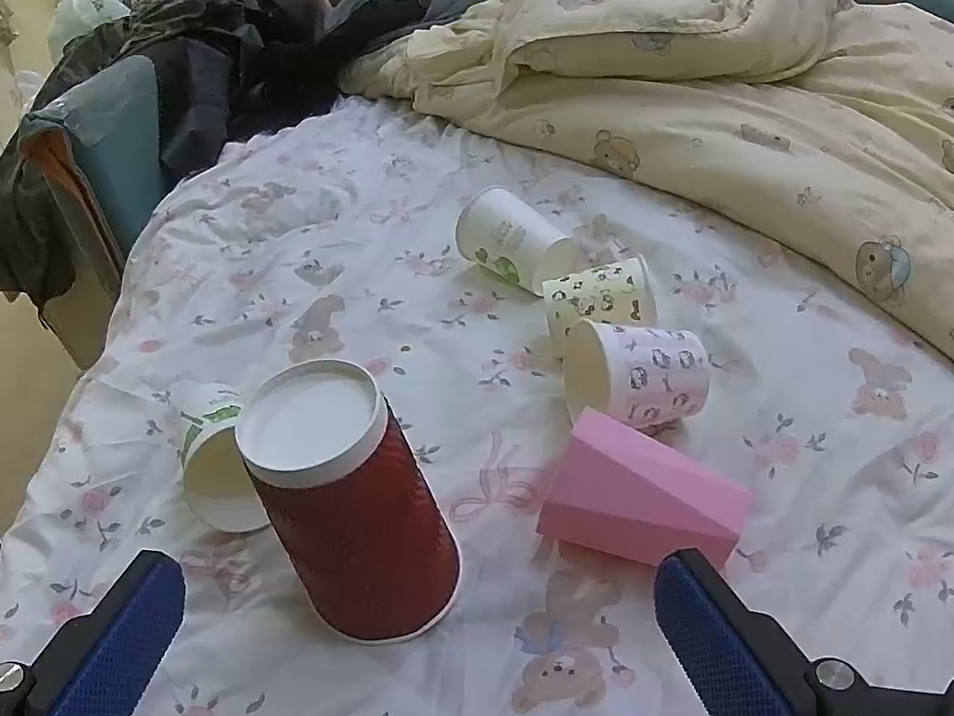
1. To push the red ribbed paper cup at x=356, y=518 toward the green-print cup at x=500, y=232, which side of the red ribbed paper cup at x=356, y=518 does my hand go on, right or left, from the camera's view?
left
2. If the picture were flipped upside down, would the green-print cup at x=500, y=232 be below the red ribbed paper cup at x=356, y=518?
yes
3. Assuming the lens faces north, is the green-print cup at x=500, y=232 east or west of the red ribbed paper cup at x=356, y=518?
east
4. To stretch a string straight from the camera to one object, which needs the longer string, the red ribbed paper cup at x=356, y=518 or the green-print cup at x=500, y=232?
the green-print cup
